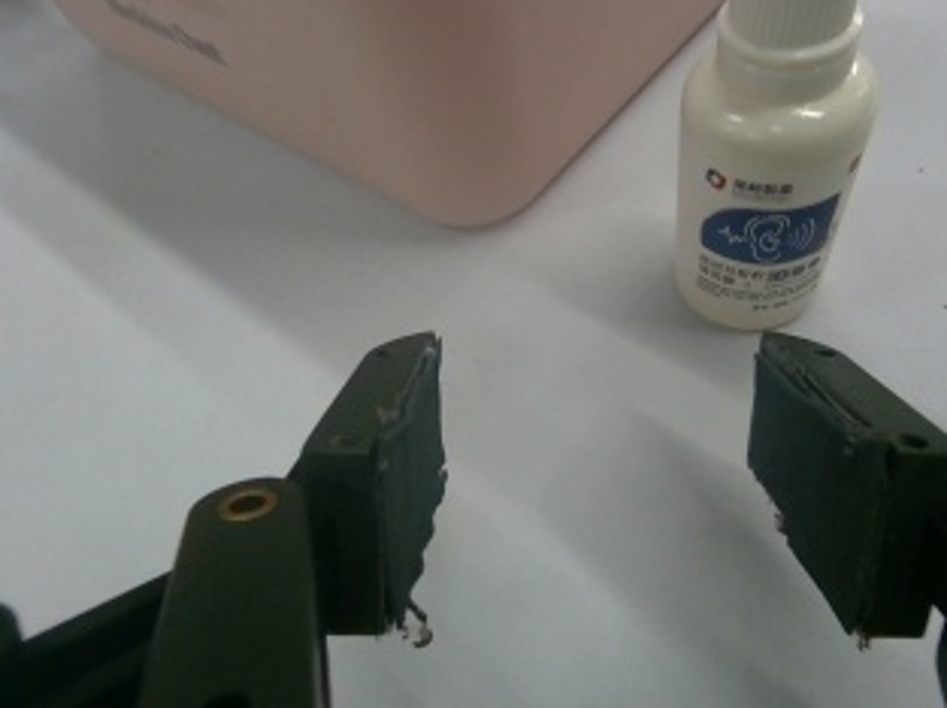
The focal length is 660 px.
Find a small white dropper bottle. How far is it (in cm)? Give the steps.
Position in the image: (776, 180)
Edges: (678, 153), (860, 157)
Span in the image = sqrt((860 - 678)^2 + (157 - 153)^2) = 182 px
Actual span: about 2.8 cm
Depth = focal length * actual span / span in the image = 660 * 2.8 / 182 = 10.2 cm
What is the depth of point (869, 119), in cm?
10.1
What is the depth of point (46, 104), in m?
0.230
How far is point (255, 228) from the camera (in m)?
0.180
